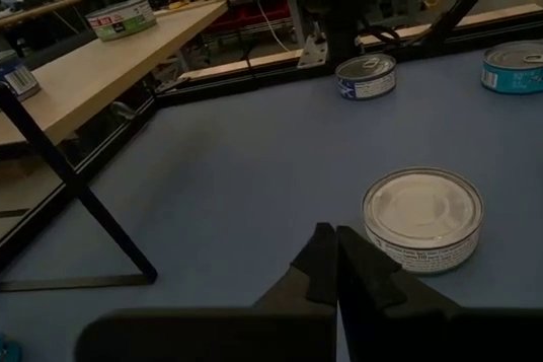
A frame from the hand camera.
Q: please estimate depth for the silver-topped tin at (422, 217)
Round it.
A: ~9 in
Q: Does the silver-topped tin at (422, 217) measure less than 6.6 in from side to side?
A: Yes
